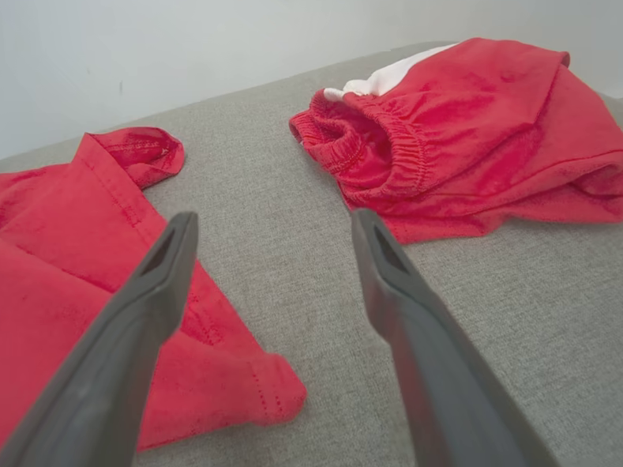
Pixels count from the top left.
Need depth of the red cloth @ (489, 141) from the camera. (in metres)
0.187 m.
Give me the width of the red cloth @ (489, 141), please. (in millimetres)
149 mm.
